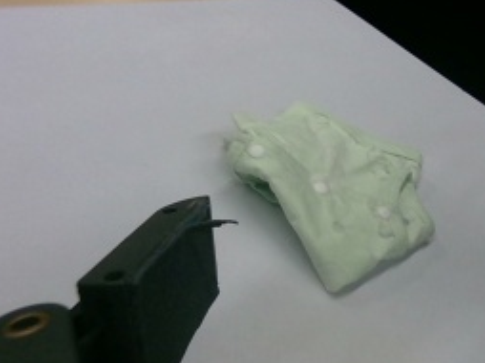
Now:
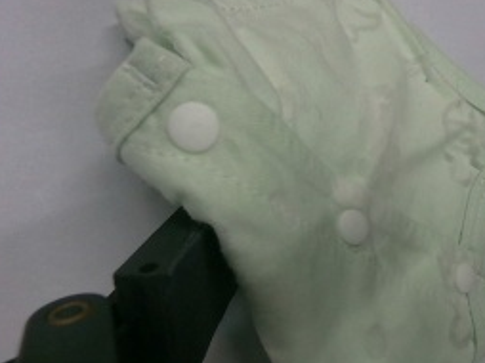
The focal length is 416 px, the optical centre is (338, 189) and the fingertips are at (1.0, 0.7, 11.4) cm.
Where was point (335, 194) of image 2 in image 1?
[312, 177]
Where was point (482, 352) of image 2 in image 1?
[400, 243]
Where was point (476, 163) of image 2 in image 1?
[388, 172]
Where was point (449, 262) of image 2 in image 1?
[374, 205]
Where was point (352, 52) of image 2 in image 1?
[315, 135]
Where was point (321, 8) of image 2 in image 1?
[300, 123]
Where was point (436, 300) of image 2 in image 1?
[368, 218]
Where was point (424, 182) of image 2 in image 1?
[359, 179]
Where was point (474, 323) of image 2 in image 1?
[392, 230]
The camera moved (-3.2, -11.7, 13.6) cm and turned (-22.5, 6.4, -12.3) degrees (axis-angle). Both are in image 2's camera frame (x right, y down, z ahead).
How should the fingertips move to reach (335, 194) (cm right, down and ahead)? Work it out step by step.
In image 1: (312, 177)
Lens distortion: small
With the camera's turn undone = (312, 177) rotated by (22.5, -6.4, 12.3) degrees = (282, -9)
Shift in y = -9 - 194 = -203 px
Pixels from centre = -9 - 189 = -198 px
Depth = (focal length · move down - pixels from centre · move ahead) / shift = (416 · (-11.7) - (-198) · 13.6) / (-203) = (-4867.2 - (-2692.8)) / (-203) = -2174.4 / (-203) = 10.7 cm
Right of the camera = (x - centre x) · depth / focal length = (335 - 338) · 10.7 / 416 = -0.1 cm
Down from the camera = (y - centre y) · depth / focal length = (194 - 189) · 10.7 / 416 = 0.1 cm
From the fingertips = (right, down, depth) - fingertips = (-0.1, 0.1, 10.7) - (1.0, 0.7, 11.4) = (-1.1, -0.6, -0.7) cm
Between the fingers? yes
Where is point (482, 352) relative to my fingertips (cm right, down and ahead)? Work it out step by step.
In image 1: (400, 243)
Lens distortion: small
With the camera's turn undone = (400, 243) rotated by (22.5, -6.4, 12.3) degrees = (359, 85)
Shift in y = 85 - 352 = -267 px
Pixels from centre = 85 - 189 = -104 px
Depth = (focal length · move down - pixels from centre · move ahead) / shift = (416 · (-11.7) - (-104) · 13.6) / (-267) = (-4867.2 - (-1414.4)) / (-267) = -3452.8 / (-267) = 12.9 cm
Right of the camera = (x - centre x) · depth / focal length = (482 - 338) · 12.9 / 416 = 4.5 cm
Down from the camera = (y - centre y) · depth / focal length = (352 - 189) · 12.9 / 416 = 5.1 cm
From the fingertips = (right, down, depth) - fingertips = (4.5, 5.1, 12.9) - (1.0, 0.7, 11.4) = (3.5, 4.4, 1.5) cm
Between the fingers? no
